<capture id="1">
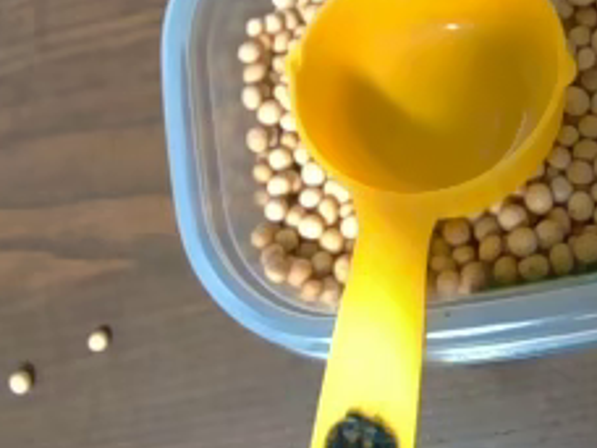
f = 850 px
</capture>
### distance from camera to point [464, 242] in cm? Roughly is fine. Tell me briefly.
20 cm.

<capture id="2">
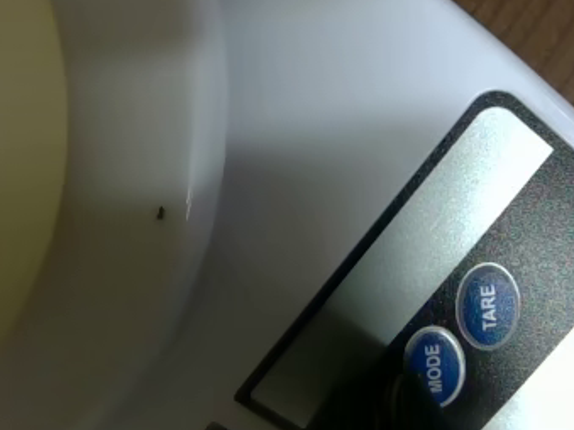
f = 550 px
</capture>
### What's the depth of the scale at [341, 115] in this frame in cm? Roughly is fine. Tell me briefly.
9 cm, roughly.

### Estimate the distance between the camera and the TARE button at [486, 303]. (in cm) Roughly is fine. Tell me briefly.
About 9 cm.

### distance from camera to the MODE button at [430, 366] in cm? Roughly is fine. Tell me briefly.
Roughly 9 cm.

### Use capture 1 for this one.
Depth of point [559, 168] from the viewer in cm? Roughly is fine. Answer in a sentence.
Point [559, 168] sits about 20 cm away.

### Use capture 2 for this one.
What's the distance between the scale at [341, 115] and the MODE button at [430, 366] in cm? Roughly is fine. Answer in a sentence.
It's about 5 cm.

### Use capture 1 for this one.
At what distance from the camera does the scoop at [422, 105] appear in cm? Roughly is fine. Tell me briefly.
21 cm from the camera.

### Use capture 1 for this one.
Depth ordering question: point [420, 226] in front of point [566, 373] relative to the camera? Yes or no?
yes

